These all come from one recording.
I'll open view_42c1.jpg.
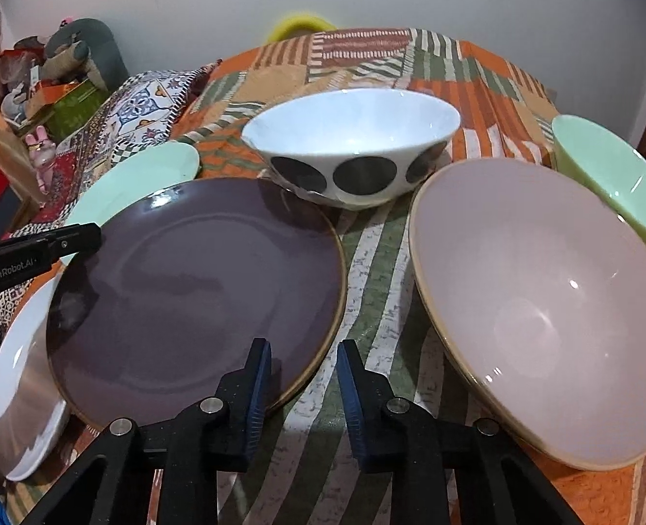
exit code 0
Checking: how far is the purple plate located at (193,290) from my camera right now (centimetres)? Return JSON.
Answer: {"result_cm": 16.4}
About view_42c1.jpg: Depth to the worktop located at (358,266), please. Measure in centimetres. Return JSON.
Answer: {"result_cm": 15.0}
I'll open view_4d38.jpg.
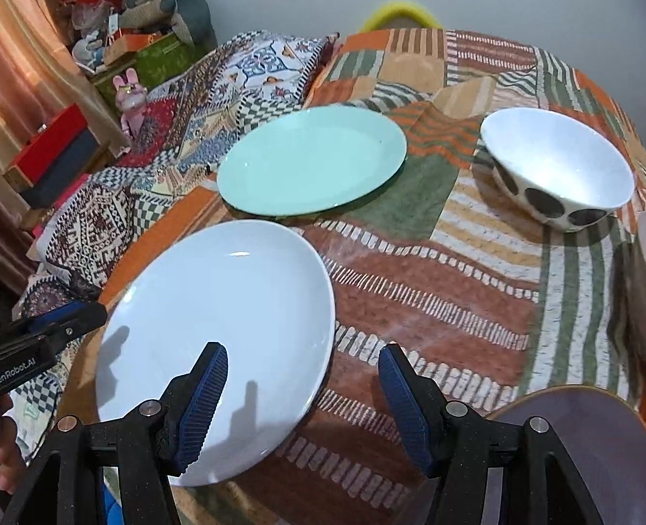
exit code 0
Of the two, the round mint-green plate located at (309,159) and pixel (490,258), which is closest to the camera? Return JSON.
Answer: {"result": "pixel (490,258)"}
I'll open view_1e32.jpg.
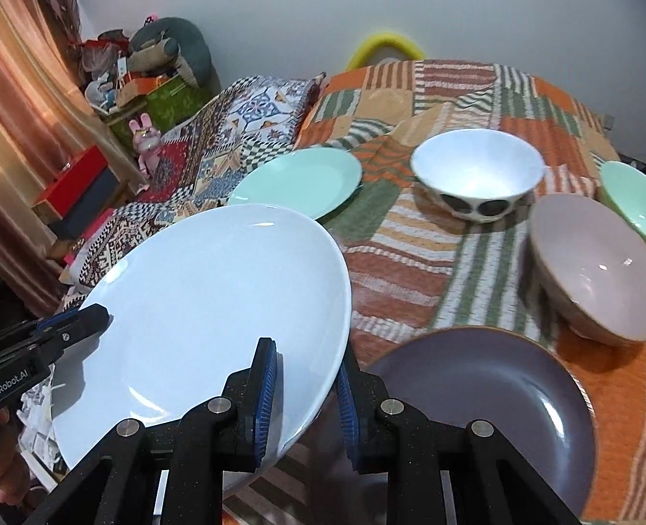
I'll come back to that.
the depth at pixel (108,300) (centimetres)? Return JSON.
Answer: {"result_cm": 16.7}
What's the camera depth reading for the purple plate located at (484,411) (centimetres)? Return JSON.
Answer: {"result_cm": 15.3}
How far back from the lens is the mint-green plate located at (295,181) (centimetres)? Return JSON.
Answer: {"result_cm": 40.2}
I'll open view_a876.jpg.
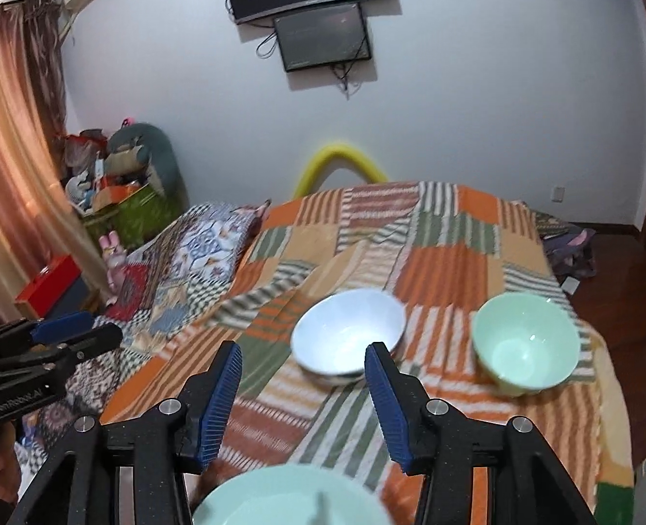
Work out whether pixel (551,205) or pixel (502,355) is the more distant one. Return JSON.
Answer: {"result": "pixel (551,205)"}
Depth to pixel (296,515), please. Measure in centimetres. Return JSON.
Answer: {"result_cm": 20.2}
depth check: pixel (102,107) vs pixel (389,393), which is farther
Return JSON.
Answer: {"result": "pixel (102,107)"}
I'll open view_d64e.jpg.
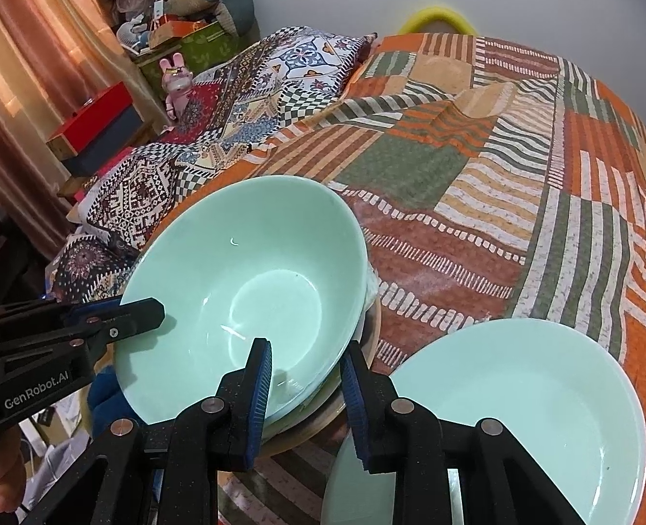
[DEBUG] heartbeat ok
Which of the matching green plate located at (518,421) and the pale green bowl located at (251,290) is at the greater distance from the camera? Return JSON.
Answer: {"result": "pale green bowl"}
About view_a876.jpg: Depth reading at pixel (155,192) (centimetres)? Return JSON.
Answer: {"result_cm": 142.3}
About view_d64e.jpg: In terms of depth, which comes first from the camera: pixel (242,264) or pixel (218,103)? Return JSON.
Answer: {"result": "pixel (242,264)"}
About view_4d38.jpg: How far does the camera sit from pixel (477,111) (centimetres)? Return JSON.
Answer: {"result_cm": 31.2}
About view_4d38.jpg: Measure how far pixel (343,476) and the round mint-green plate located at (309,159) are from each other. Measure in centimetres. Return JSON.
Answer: {"result_cm": 26.3}
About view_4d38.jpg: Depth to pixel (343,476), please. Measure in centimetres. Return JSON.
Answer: {"result_cm": 12.2}
